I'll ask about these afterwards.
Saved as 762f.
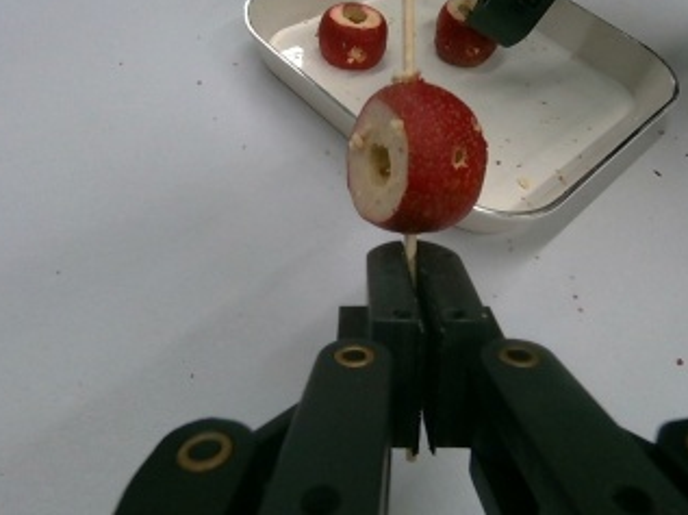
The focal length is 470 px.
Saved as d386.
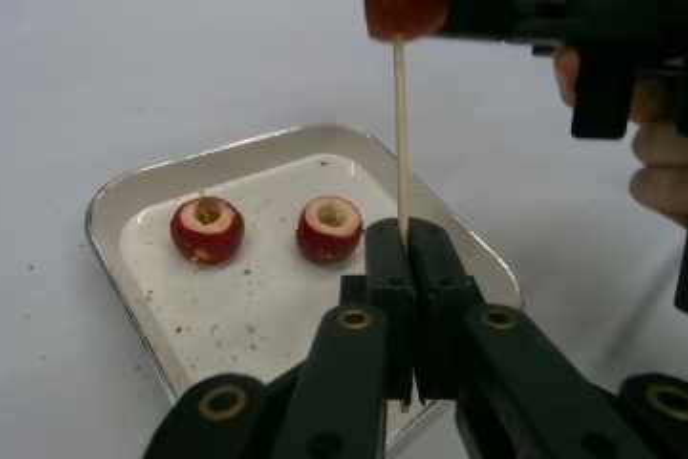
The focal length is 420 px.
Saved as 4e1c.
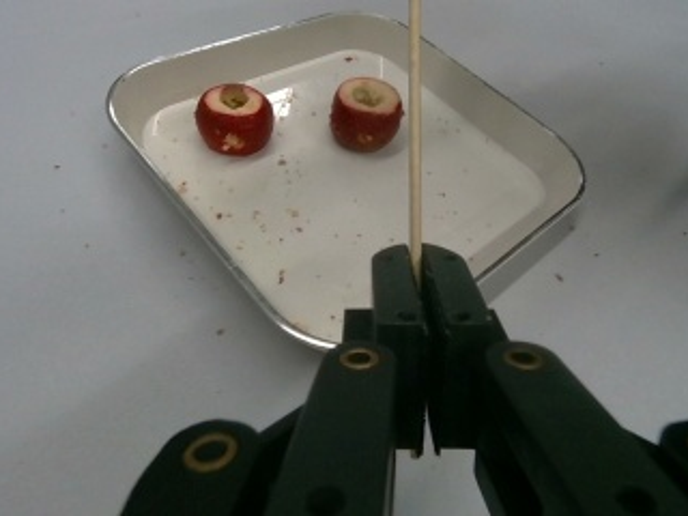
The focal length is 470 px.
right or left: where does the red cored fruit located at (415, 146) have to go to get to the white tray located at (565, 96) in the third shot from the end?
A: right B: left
A: right

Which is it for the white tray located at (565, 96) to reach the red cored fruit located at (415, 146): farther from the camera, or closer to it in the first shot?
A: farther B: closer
B: closer

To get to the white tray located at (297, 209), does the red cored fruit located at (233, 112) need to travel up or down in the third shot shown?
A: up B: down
B: down

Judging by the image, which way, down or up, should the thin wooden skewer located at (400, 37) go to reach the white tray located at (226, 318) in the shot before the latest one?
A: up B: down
B: down

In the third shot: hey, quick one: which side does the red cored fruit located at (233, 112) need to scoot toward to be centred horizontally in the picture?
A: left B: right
B: right

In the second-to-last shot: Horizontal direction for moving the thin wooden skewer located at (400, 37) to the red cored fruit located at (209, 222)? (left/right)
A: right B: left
B: left

